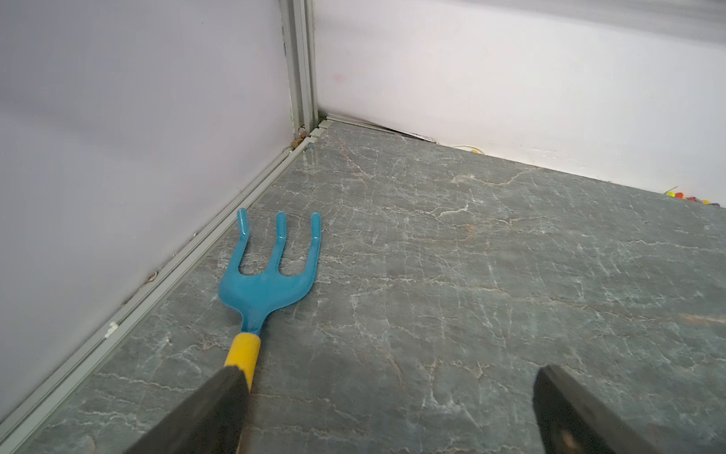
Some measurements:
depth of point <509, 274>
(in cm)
The depth is 26.8 cm.
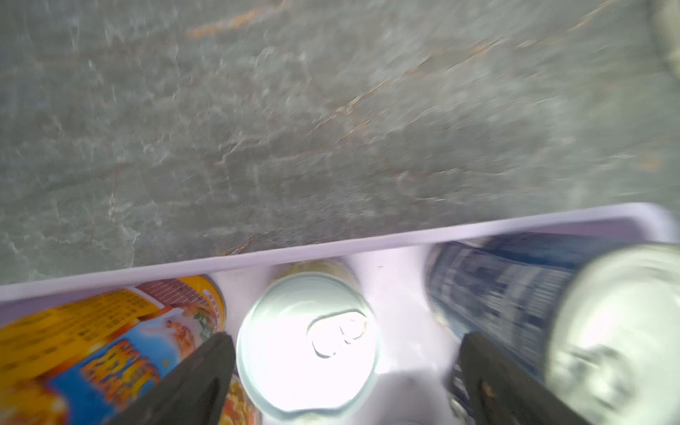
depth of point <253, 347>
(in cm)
The depth is 12.3 cm.
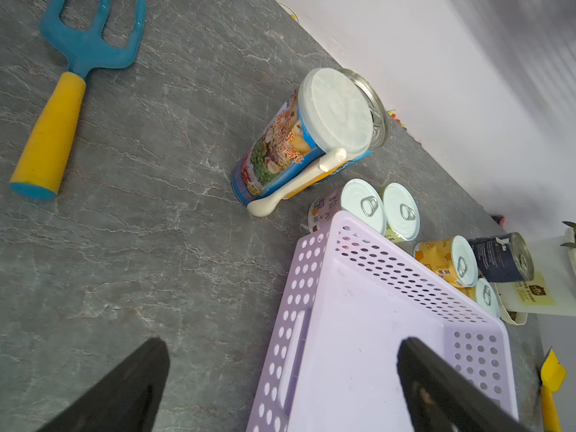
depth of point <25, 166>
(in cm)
The depth is 16.2 cm.
